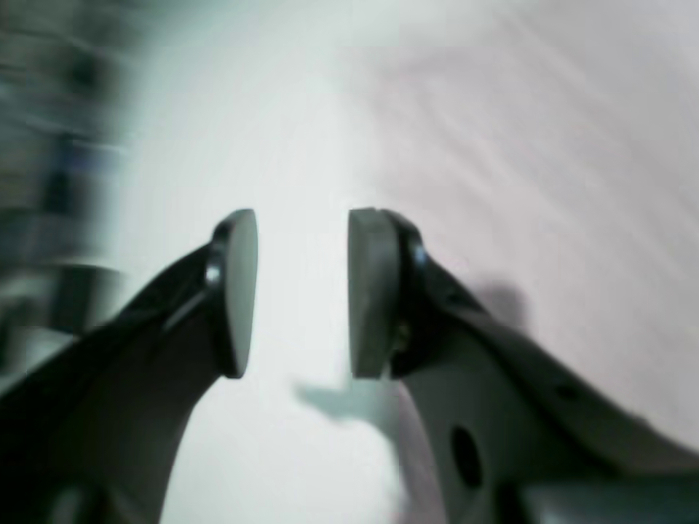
Give the depth of the shirt at [568, 145] relative to the camera. Answer: about 22.0 cm
I'd like the distance from the camera to the spot at pixel [456, 431]. Answer: about 7.9 cm
is the spot at pixel [210, 207] behind the spot at pixel [336, 299] depth-wise
(Y/N) Answer: Y
Depth estimate for the spot at pixel [551, 113], please. Answer: about 22.7 cm
